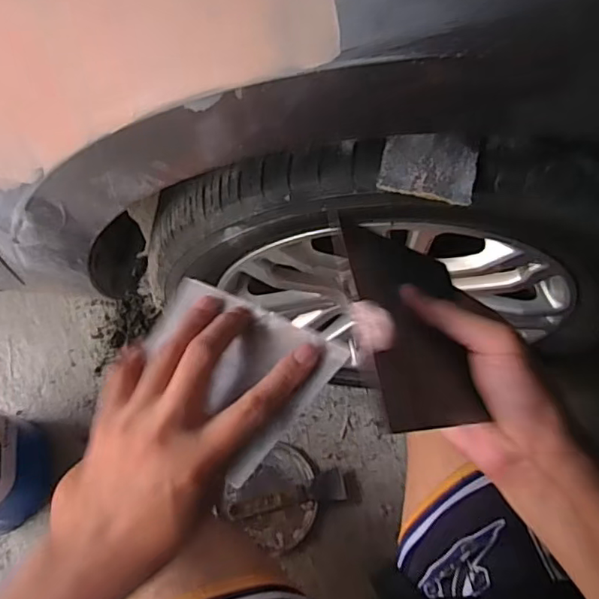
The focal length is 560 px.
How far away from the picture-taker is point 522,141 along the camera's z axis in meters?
0.441

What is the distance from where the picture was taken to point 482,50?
411 millimetres

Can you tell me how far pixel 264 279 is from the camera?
0.606 metres

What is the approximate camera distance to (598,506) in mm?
339

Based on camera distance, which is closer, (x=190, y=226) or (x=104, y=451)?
(x=104, y=451)

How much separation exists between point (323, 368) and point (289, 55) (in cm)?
18.4

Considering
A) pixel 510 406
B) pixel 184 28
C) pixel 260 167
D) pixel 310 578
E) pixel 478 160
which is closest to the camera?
pixel 184 28

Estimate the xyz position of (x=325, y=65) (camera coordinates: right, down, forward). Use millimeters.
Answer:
(14, -134, 302)

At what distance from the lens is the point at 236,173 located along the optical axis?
481 mm

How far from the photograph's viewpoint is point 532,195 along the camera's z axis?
1.463 ft

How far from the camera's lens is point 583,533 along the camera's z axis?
1.137 ft

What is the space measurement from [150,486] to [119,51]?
24.3cm

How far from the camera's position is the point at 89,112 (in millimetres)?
345

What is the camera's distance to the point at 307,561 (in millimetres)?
830

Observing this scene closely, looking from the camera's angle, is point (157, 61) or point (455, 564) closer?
point (157, 61)

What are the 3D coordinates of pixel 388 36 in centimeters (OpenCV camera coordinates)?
(4.8, -14.3, 28.7)

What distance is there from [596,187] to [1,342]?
0.949 meters

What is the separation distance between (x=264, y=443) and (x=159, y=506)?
63mm

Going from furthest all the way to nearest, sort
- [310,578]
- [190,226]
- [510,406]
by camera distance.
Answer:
1. [310,578]
2. [190,226]
3. [510,406]

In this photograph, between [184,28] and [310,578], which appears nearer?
[184,28]

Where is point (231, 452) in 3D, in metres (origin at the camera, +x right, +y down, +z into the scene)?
(-0.038, 0.081, 0.320)

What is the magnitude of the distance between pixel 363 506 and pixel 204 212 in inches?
21.05

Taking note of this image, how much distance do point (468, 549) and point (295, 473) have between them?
1.251 feet
